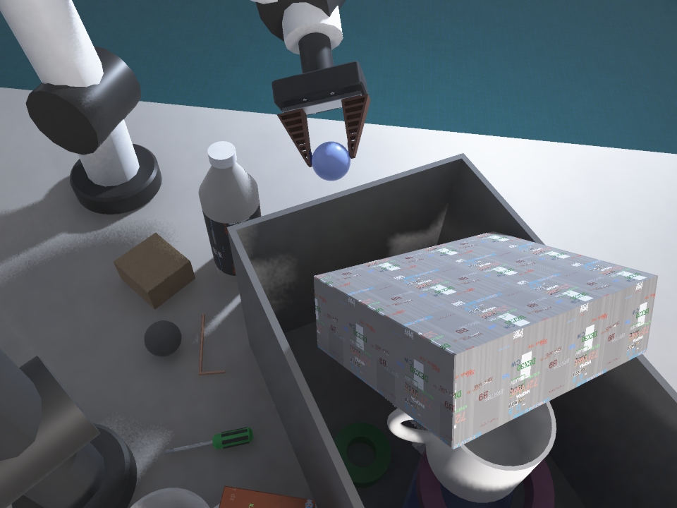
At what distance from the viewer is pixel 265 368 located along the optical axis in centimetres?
58.6

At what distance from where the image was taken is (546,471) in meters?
0.45

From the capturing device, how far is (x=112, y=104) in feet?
2.25

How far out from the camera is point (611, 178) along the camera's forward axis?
87.7cm

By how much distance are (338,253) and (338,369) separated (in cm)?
14.8

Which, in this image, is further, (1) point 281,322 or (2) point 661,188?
(2) point 661,188

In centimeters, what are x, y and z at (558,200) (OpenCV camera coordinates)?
(34.4, -8.4, 84.3)

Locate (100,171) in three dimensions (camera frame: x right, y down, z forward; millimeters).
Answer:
(-332, -116, 754)

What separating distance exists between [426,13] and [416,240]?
264.0cm

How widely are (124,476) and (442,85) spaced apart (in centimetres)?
233.6

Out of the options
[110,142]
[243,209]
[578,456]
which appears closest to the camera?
[578,456]

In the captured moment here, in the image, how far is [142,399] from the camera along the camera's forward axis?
62.1cm

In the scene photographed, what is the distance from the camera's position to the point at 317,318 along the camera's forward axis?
0.44m

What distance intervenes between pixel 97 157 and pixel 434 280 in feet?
1.76

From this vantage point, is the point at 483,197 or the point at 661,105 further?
the point at 661,105

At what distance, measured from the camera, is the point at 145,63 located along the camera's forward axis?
2.54m

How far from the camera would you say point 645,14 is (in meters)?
3.00
